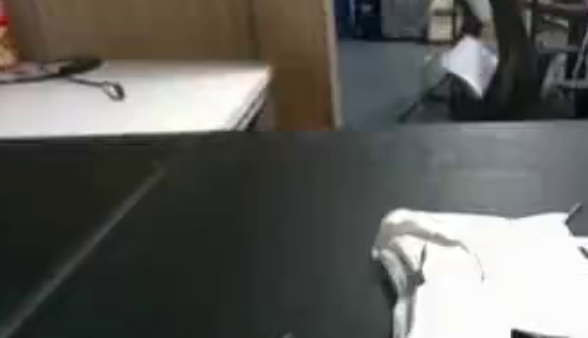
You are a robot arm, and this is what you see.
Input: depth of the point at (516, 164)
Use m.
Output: The depth is 0.592 m.
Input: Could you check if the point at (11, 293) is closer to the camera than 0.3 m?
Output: no
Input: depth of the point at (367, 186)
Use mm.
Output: 580 mm from the camera.
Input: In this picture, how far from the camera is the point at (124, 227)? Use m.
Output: Looks like 0.541 m.
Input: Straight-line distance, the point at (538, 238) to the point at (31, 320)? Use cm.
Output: approx 34.8 cm
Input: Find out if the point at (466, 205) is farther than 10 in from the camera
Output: yes
